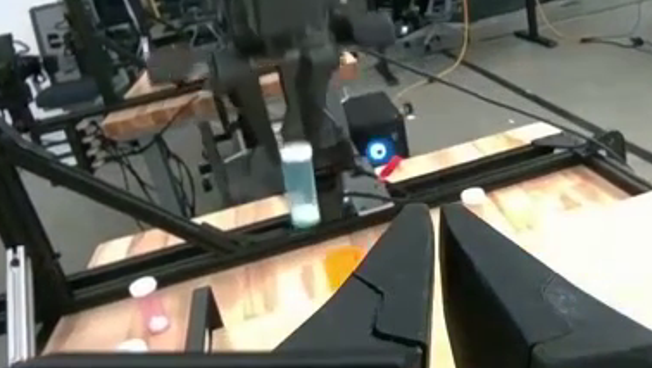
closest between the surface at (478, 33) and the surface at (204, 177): surface at (204, 177)
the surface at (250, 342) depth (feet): 1.2
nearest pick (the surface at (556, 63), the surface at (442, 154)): surface at (442, 154)
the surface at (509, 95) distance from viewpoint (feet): 11.6
